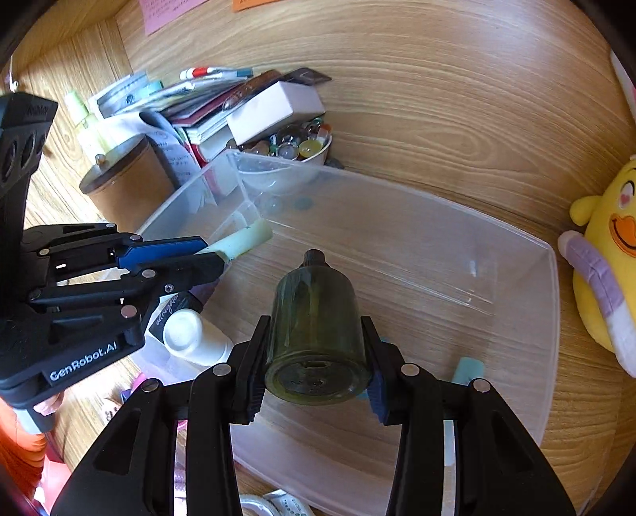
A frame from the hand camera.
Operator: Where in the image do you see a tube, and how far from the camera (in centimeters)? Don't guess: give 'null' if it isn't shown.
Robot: [243, 240], 14.9 cm
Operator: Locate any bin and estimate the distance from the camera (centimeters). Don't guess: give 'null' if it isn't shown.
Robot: [398, 191], 13.4 cm
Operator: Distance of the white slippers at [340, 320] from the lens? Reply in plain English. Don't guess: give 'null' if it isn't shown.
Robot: null
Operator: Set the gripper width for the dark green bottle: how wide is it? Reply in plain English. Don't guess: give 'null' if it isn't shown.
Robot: I'd put it at 3.5 cm.
